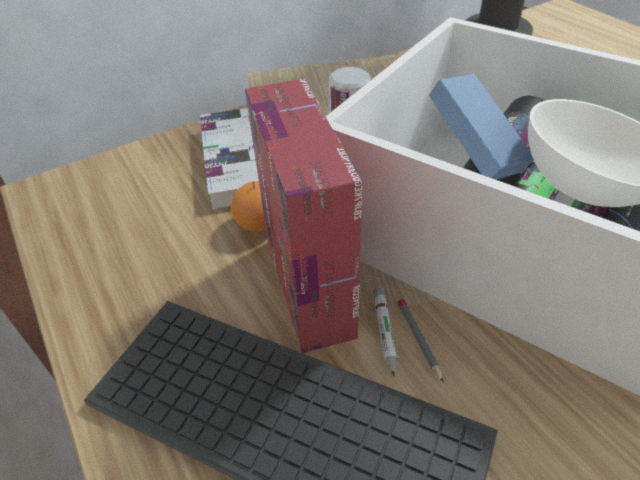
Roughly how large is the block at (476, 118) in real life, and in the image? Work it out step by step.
Physical size ≈ 12.5 cm
Endpoints: (449, 78), (513, 173)
Size in the image = √((513 - 449)² + (173 - 78)²) = 115 px
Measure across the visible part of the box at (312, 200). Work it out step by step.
Physical size ≈ 26.4 cm
Endpoints: (295, 80), (334, 344)
Size in the image = √((334 - 295)² + (344 - 80)²) = 267 px
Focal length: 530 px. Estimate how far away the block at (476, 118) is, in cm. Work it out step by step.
Distance from the camera = focal length · physical size / size in the image = 530 · 12.5 / 115 = 57.6 cm
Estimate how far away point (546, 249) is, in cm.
45.4
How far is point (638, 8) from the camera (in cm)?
261.9
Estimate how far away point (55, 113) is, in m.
0.898
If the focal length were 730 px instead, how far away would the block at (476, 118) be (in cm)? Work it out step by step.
Distance from the camera = focal length · physical size / size in the image = 730 · 12.5 / 115 = 79.3 cm
